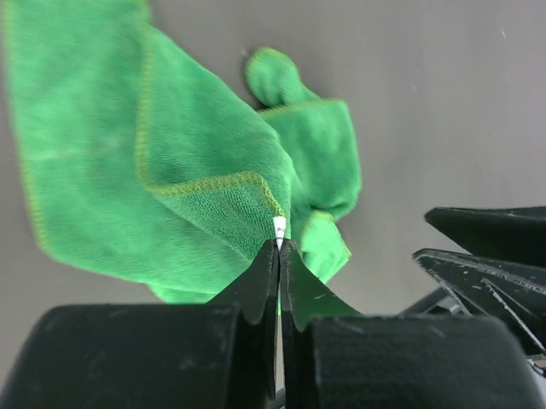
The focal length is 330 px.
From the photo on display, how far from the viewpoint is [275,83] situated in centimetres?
24.9

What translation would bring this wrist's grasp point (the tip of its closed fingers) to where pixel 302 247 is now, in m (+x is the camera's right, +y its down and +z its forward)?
(0.017, 0.011, 0.087)

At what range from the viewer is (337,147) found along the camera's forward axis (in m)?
0.257

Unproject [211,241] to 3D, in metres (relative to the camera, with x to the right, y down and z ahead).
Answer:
(-0.043, 0.024, 0.216)

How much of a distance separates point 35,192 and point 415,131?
338 millimetres

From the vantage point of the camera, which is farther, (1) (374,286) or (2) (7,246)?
(1) (374,286)

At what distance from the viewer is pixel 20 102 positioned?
0.653 feet

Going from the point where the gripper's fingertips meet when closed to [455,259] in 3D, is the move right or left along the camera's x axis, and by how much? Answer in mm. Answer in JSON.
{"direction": "right", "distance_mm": 101}

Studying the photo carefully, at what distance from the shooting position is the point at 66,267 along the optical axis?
224mm

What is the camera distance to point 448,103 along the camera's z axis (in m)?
0.365

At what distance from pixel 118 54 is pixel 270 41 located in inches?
4.47

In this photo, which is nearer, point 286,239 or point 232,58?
point 286,239

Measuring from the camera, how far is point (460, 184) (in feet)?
1.301

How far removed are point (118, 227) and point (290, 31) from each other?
0.201 metres

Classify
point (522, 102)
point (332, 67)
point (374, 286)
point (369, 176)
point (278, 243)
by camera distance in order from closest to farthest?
point (278, 243) → point (332, 67) → point (369, 176) → point (374, 286) → point (522, 102)

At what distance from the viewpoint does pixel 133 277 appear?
0.716 feet

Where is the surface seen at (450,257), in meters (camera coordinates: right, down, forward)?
(0.099, 0.030, 0.190)

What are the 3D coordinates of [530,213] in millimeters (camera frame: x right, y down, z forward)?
(153, 5, 199)

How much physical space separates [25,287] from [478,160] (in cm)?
46.5

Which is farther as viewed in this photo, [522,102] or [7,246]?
[522,102]

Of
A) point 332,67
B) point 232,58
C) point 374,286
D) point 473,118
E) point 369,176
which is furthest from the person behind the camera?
point 473,118

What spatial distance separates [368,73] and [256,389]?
1.012 ft

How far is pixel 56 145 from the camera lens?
20.9cm

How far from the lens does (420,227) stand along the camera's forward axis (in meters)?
0.376

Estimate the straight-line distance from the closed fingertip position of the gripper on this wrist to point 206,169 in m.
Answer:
0.082

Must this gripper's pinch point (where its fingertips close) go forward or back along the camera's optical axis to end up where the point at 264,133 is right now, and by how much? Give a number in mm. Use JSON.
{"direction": "forward", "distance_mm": 60}

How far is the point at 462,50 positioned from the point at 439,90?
5.5cm
